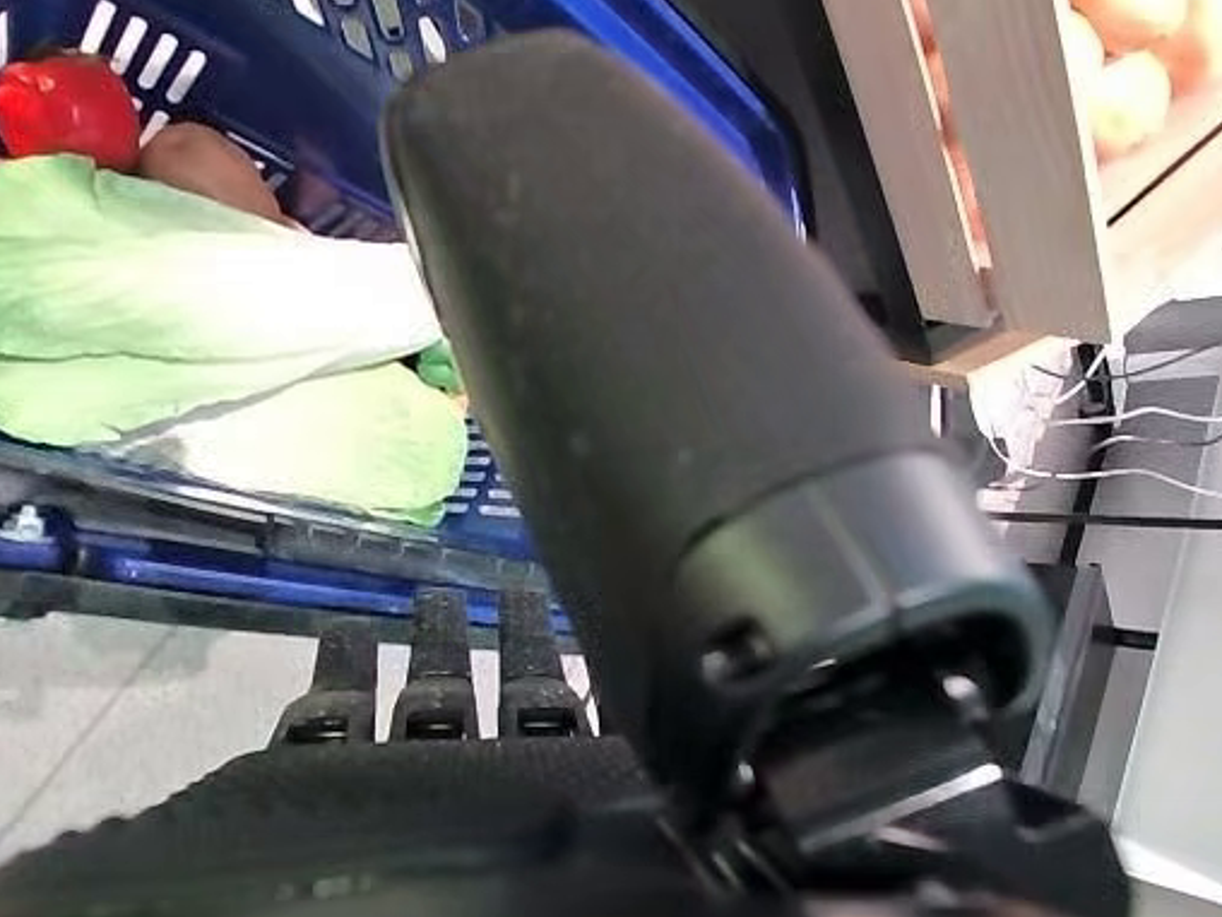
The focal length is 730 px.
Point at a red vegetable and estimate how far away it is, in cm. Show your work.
Position in the image: (61, 102)
Opposite edges: (64, 56), (64, 152)
Span in the image = 152 − 56 = 96 px
Actual span ≈ 4.5 cm
Depth = focal length × actual span / span in the image = 730 × 4.5 / 96 = 34.2 cm
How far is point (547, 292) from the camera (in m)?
0.070
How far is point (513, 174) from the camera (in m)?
0.075
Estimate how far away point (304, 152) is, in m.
0.444
